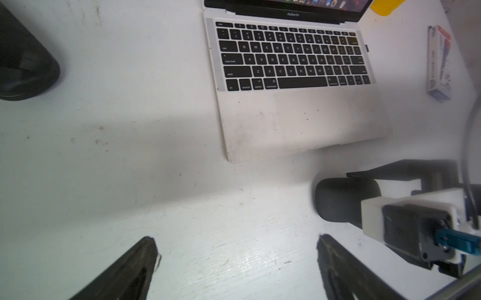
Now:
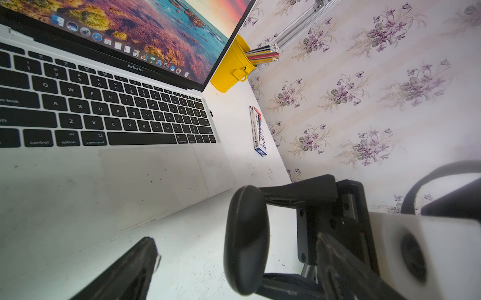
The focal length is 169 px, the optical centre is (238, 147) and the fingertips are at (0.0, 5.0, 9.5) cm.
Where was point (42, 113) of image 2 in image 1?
[245, 67]
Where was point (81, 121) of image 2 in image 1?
[263, 70]
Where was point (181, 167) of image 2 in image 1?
[331, 109]
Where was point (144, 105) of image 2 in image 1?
[300, 50]
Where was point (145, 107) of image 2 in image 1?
[301, 52]
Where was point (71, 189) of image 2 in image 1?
[262, 118]
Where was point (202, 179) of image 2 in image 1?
[351, 123]
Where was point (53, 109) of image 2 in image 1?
[249, 64]
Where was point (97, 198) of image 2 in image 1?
[275, 127]
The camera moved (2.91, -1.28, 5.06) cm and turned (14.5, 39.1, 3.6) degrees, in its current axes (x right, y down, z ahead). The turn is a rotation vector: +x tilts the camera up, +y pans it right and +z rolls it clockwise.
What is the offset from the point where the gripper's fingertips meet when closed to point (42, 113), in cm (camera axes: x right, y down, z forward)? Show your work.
Match in image 1: (245, 67)
Lens distortion: small
Corrected for the turn = (245, 67) rotated by (-14.5, -39.1, -3.6) degrees = (112, 107)
Parallax in x = 112 - 42 = 70 px
Pixels from centre = 112 - 238 = -126 px
Depth = (focal length × move right - pixels from centre × move ahead) / parallax = (169 × 2.91 - (-126) × 5.06) / 70 = (491.79 - (-637.56)) / 70 = 1129.35 / 70 = 16.1 cm
Right of the camera = (x - centre x) × depth / focal length = (42 - 238) × 16.1 / 169 = -18.7 cm
Down from the camera = (y - centre y) × depth / focal length = (113 - 147) × 16.1 / 169 = -3.2 cm
From the fingertips = (right, down, depth) - fingertips = (-18.7, -3.2, 16.1) - (0.0, 5.0, 9.5) = (-18.7, -8.2, 6.6) cm
Between the fingers? no
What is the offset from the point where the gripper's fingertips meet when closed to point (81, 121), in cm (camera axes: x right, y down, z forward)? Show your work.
Match in image 1: (263, 70)
Lens distortion: small
Corrected for the turn = (263, 70) rotated by (-14.5, -39.1, -3.6) degrees = (136, 114)
Parallax in x = 136 - 81 = 55 px
Pixels from centre = 136 - 238 = -102 px
Depth = (focal length × move right - pixels from centre × move ahead) / parallax = (169 × 2.91 - (-102) × 5.06) / 55 = (491.79 - (-516.12)) / 55 = 1007.91 / 55 = 18.3 cm
Right of the camera = (x - centre x) × depth / focal length = (81 - 238) × 18.3 / 169 = -17.0 cm
Down from the camera = (y - centre y) × depth / focal length = (121 - 147) × 18.3 / 169 = -2.8 cm
From the fingertips = (right, down, depth) - fingertips = (-17.0, -2.8, 18.3) - (0.0, 5.0, 9.5) = (-17.0, -7.8, 8.8) cm
Between the fingers? no
